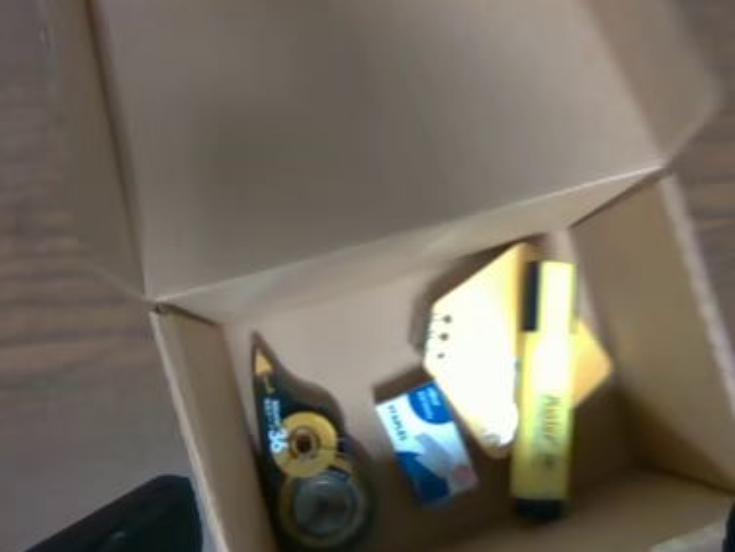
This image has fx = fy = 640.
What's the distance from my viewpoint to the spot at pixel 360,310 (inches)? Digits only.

12.4

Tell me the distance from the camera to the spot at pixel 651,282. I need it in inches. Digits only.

10.1

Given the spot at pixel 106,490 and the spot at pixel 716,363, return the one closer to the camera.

spot at pixel 716,363

